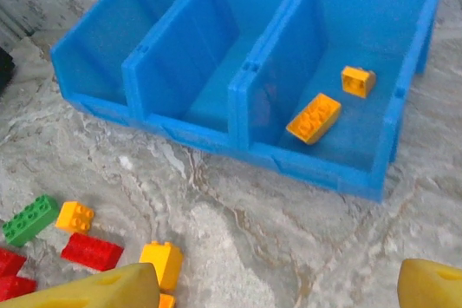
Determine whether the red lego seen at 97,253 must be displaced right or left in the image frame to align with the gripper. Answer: right
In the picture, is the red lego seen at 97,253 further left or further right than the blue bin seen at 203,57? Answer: left
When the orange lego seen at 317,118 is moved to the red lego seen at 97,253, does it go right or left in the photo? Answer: left
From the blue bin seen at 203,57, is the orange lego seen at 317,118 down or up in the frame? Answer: down
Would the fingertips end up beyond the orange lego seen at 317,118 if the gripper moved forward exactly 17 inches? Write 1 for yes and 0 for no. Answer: 1
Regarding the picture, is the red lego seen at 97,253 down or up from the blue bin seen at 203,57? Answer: down
